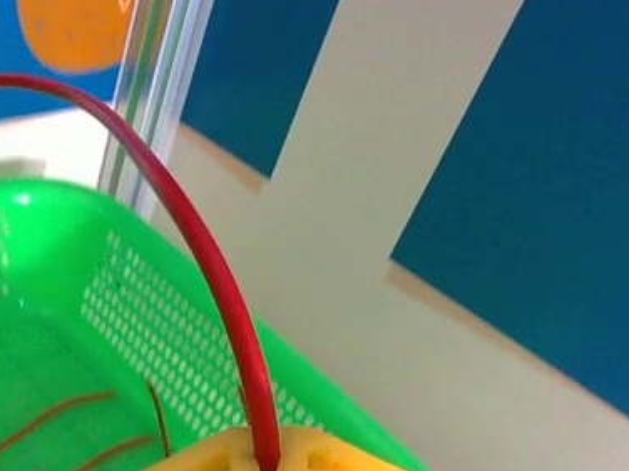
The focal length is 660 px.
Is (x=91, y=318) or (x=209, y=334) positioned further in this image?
(x=91, y=318)

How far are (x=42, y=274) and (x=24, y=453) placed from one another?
135 mm

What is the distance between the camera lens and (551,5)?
37.8 cm

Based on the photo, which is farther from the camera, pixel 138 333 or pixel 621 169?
pixel 138 333

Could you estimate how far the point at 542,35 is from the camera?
38.5 cm

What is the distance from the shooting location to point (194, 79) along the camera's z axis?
1.697 feet

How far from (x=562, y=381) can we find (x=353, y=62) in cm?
24.9

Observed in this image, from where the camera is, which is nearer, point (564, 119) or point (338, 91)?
point (564, 119)

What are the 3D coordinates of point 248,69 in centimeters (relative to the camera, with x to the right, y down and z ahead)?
(-5.0, -12.5, 49.1)

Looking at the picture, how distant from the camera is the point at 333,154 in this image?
475 millimetres

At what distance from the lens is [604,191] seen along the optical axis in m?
0.392

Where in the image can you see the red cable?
[144,164]

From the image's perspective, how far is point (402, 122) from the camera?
0.442 m

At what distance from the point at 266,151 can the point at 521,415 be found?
25.9 centimetres

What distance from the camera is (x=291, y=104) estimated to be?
18.90 inches

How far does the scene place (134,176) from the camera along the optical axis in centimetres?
55.2

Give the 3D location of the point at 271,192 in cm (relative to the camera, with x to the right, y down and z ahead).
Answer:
(-3.4, -3.3, 51.2)

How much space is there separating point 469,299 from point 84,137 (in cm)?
31.8
